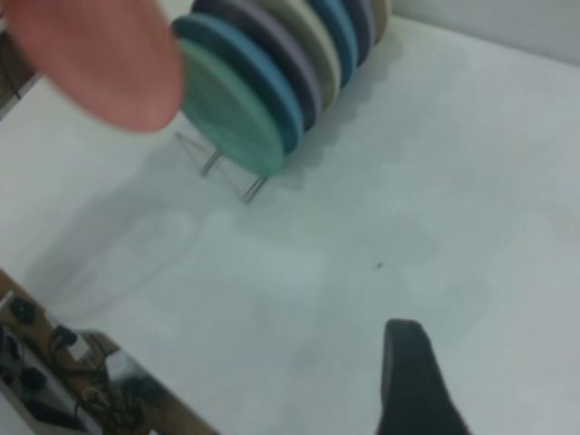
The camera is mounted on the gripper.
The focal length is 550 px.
Input: How far off is pixel 521,321 from pixel 356,169, in millimeters? Tell me briefly.
Output: Looks like 256 millimetres.
Input: Need depth of pixel 297,103 from the camera. In millimeters, please. Tell me briefly.
Output: Somewhere near 597 millimetres.
Input: How far back from the lens is pixel 521,321, in millimeters? Answer in a sentence.
Output: Its depth is about 538 millimetres.
